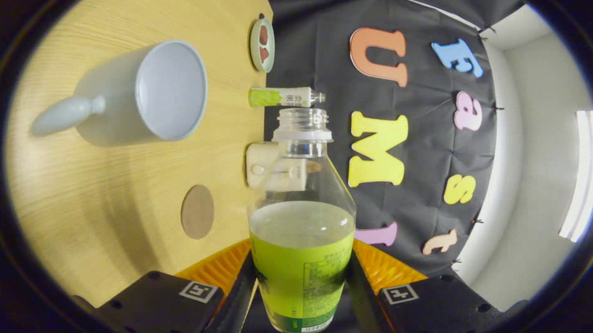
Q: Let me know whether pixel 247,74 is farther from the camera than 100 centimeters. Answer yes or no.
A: No.
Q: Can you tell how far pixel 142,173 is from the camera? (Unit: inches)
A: Around 8.1 inches.
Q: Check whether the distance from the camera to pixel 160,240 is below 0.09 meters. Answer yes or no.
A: No.
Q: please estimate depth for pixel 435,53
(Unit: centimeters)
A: Around 66.9 centimeters.
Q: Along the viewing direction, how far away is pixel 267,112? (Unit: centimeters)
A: Around 77.2 centimeters.
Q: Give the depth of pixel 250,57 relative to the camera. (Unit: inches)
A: Around 19.8 inches.
